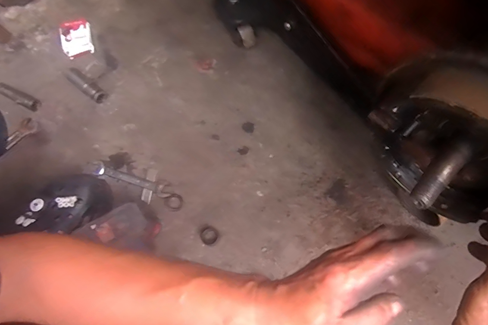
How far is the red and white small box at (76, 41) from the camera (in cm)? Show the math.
Edges: (72, 20), (79, 55)
Actual size ≈ 6.7 cm
Size in the image = √((79 - 72)² + (55 - 20)²) = 36 px
Focal length ≈ 340 px
Depth = focal length × actual size / size in the image = 340 × 6.7 / 36 = 63.3 cm
